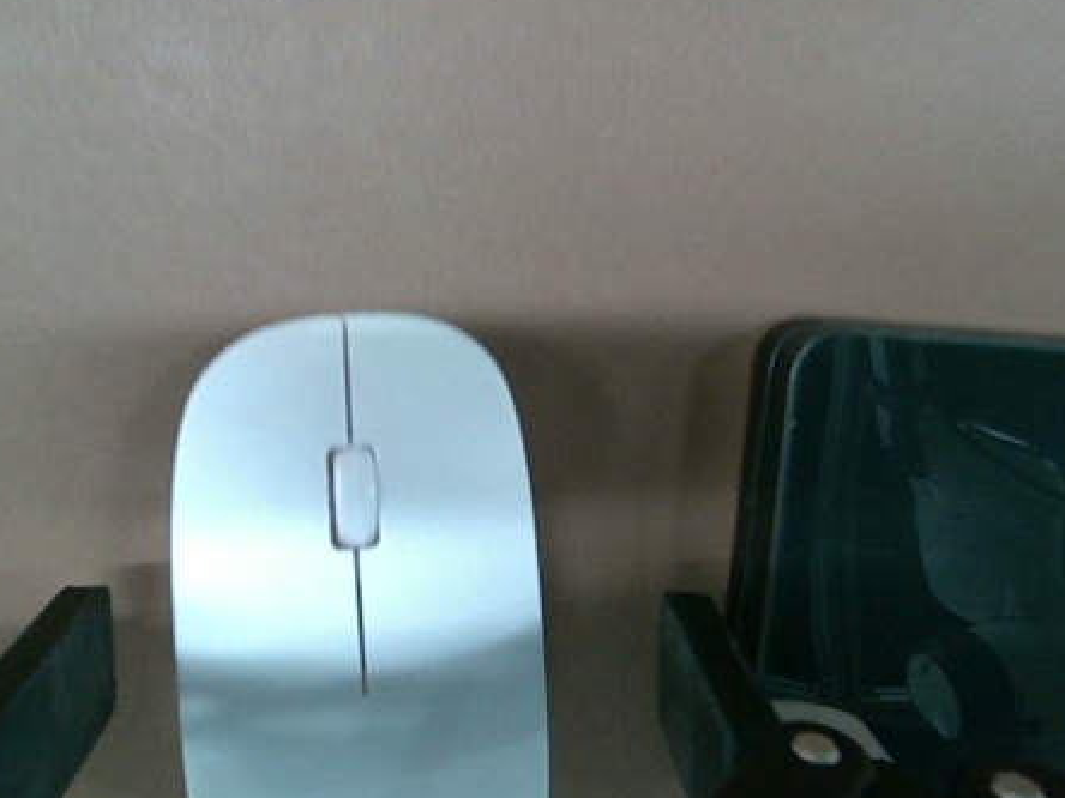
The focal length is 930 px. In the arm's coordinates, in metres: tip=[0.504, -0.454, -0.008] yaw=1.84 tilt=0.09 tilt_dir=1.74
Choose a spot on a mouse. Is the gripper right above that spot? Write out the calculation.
Mouse: at (360, 641)
Spot straight below the gripper: (388, 613)
Gap right in the picture ≈ -0.005 m
Gap up in the picture ≈ 0.004 m
Picture right, in the arm's axes = (cos(yaw), sin(yaw)) = (cos(1.84), sin(1.84)) = (-0.266, 0.964)
Picture up, in the arm's axes = (-sin(yaw), cos(yaw)) = (-0.964, -0.266)
Move = gap right × picture right + gap up × picture up = -0.005 × (-0.266, 0.964) + 0.004 × (-0.964, -0.266) = (-0.003, -0.006) m
New position = tip + move = (0.504, -0.454) + (-0.003, -0.006) = (0.501, -0.460) m
Distance to move = √((-0.003)² + (-0.006)²) = 0.007 m
Lined up (within 0.02 m)? 0.007 < 0.02, so yes
